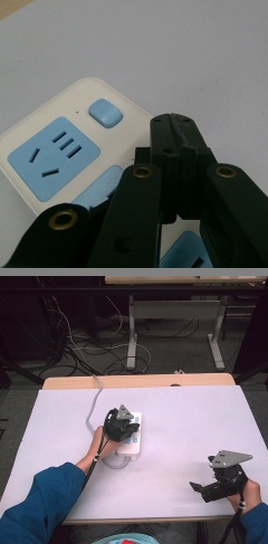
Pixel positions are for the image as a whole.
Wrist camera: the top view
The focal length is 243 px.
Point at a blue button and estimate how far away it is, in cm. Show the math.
Location: (105, 113)
Endpoints: (97, 121), (113, 105)
Span in the image = √((113 - 97)² + (121 - 105)²) = 23 px
Actual span ≈ 1.2 cm
Depth = focal length · actual span / span in the image = 243 · 1.2 / 23 = 12.7 cm
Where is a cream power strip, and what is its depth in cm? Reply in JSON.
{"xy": [28, 138], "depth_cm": 12.1}
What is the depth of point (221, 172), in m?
0.075
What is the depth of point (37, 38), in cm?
20.8
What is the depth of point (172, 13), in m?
0.214
